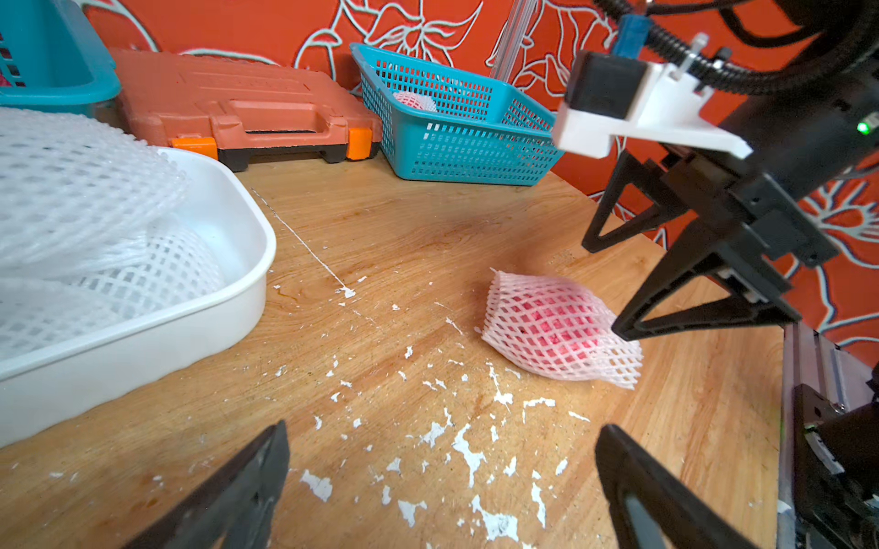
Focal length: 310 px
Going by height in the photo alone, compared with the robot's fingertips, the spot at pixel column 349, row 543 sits lower.
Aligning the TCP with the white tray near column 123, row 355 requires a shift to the left.
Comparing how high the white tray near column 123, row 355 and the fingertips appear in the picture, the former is higher.
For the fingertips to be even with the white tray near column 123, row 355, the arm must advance 5.4 cm.
